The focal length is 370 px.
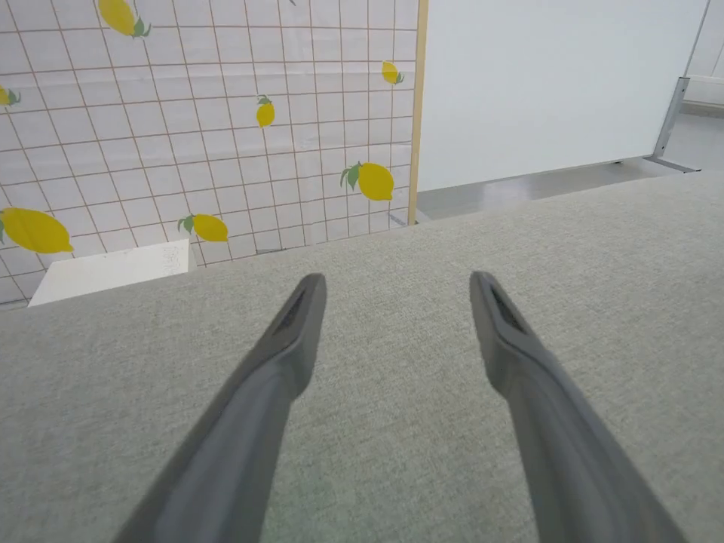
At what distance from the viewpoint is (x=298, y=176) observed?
27.45 inches

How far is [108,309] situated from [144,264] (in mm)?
480

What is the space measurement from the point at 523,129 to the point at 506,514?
1120 mm

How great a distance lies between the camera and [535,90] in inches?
38.00

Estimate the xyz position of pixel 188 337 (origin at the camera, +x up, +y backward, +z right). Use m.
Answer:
(-0.030, -0.175, -0.080)

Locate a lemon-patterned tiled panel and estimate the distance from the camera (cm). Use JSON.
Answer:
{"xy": [130, 136], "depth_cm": 56.6}

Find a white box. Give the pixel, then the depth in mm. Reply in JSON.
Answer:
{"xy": [115, 271], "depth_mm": 605}

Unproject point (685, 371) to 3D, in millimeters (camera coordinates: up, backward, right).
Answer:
(-42, -142, 135)

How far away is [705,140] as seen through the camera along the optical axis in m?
1.928

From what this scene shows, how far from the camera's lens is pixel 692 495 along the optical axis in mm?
103

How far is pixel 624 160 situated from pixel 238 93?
4.437ft

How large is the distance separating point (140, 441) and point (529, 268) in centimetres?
20.4

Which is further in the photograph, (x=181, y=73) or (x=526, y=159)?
(x=526, y=159)

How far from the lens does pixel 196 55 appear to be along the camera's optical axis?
54.1 cm

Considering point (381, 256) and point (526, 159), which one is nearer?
point (381, 256)

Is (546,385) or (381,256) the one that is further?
(381,256)

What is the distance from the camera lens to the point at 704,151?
1729 millimetres

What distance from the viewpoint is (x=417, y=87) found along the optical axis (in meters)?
0.686

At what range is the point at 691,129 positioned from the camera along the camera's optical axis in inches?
84.19
